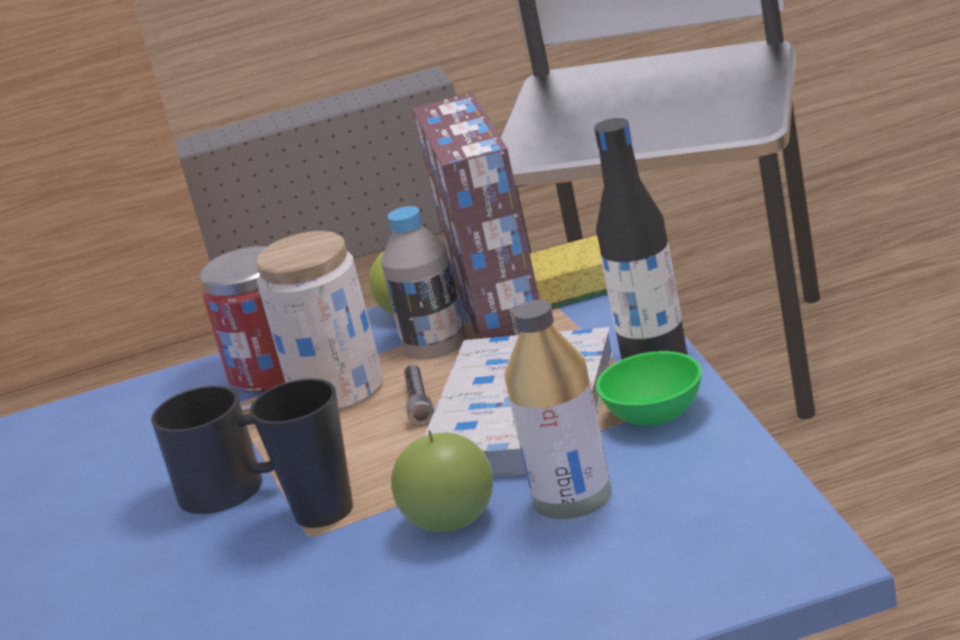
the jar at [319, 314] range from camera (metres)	1.69
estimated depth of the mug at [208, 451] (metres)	1.59
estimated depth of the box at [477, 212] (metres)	1.71
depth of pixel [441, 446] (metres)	1.49
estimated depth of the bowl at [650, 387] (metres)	1.64
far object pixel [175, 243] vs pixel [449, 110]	pixel [175, 243]
